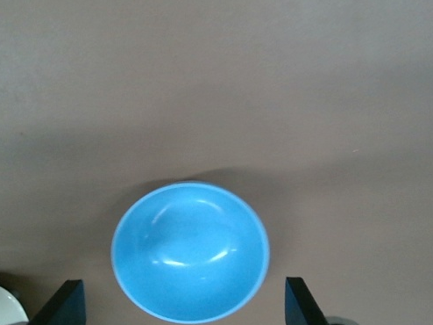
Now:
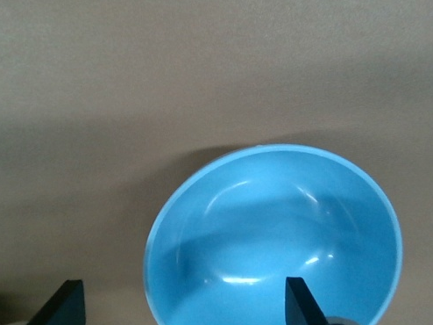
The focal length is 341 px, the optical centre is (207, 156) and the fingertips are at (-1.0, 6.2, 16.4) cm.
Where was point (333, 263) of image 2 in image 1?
[236, 254]
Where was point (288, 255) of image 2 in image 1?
[208, 248]
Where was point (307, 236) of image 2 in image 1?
[220, 236]
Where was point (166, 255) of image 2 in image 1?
[127, 243]
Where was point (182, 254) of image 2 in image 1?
[138, 243]
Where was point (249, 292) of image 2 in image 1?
[183, 272]
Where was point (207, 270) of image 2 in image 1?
[154, 255]
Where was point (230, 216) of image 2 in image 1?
[171, 221]
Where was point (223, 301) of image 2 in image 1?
[166, 277]
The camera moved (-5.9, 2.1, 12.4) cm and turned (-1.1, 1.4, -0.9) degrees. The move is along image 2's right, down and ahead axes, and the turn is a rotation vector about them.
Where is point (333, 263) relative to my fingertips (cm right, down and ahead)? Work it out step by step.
In image 1: (236, 254)
Lens distortion: small
With the camera's turn undone = (236, 254) rotated by (1.1, -1.4, 0.9) degrees = (226, 247)
Parallax in x = 226 - 333 = -107 px
Pixels from centre = 226 - 207 = 19 px
Depth = (focal length × move right - pixels from centre × move ahead) / parallax = (341 × (-5.9) - 19 × 12.4) / (-107) = (-2011.9 - 235.6) / (-107) = -2247.5 / (-107) = 21.0 cm
Right of the camera = (x - centre x) × depth / focal length = (333 - 207) × 21.0 / 341 = 7.8 cm
Down from the camera = (y - centre y) × depth / focal length = (263 - 156) × 21.0 / 341 = 6.6 cm
From the fingertips = (right, down, depth) - fingertips = (7.8, 6.6, 21.0) - (-1.0, 6.2, 16.4) = (8.8, 0.4, 4.6) cm
Between the fingers? no
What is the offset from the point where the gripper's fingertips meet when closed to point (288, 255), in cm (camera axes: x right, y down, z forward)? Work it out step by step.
In image 1: (208, 248)
Lens distortion: small
With the camera's turn undone = (208, 248) rotated by (1.1, -1.4, 0.9) degrees = (198, 241)
Parallax in x = 198 - 288 = -90 px
Pixels from centre = 198 - 207 = -9 px
Depth = (focal length × move right - pixels from centre × move ahead) / parallax = (341 × (-5.9) - (-9) × 12.4) / (-90) = (-2011.9 - (-111.6)) / (-90) = -1900.3 / (-90) = 21.1 cm
Right of the camera = (x - centre x) × depth / focal length = (288 - 207) × 21.1 / 341 = 5.0 cm
Down from the camera = (y - centre y) × depth / focal length = (255 - 156) × 21.1 / 341 = 6.1 cm
From the fingertips = (right, down, depth) - fingertips = (5.0, 6.1, 21.1) - (-1.0, 6.2, 16.4) = (6.0, -0.1, 4.7) cm
Between the fingers? no
